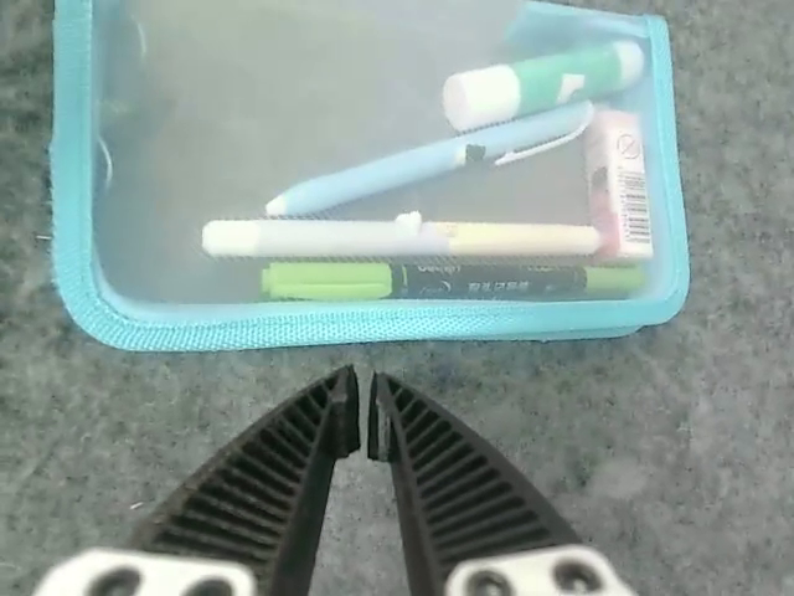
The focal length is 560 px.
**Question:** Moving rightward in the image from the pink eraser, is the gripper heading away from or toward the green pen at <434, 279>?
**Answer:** Away from.

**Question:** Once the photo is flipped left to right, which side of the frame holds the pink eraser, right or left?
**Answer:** Left.

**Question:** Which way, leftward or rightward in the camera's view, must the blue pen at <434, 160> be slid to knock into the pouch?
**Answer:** Leftward.

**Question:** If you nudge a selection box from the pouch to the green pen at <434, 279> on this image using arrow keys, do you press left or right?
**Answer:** Right.

